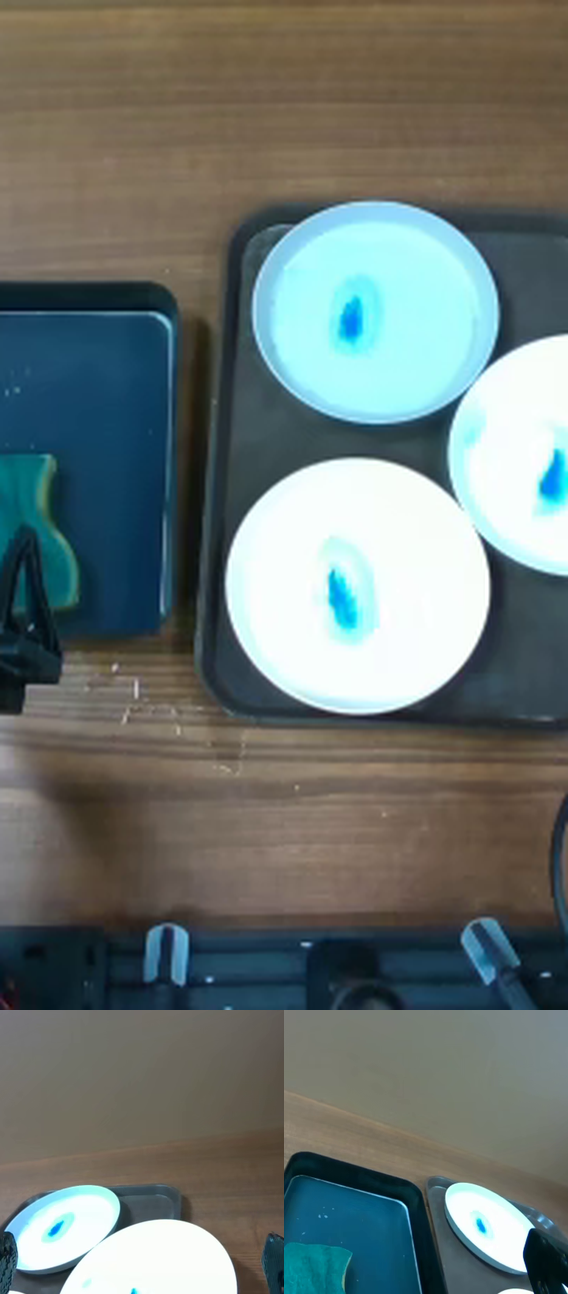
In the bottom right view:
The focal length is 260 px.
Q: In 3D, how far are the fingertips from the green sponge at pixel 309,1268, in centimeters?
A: Estimated at 16.8 cm.
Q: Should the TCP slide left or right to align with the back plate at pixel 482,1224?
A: It's right for the back plate at pixel 482,1224.
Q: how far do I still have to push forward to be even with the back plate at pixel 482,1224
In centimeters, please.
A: About 27.0 cm along the axis.
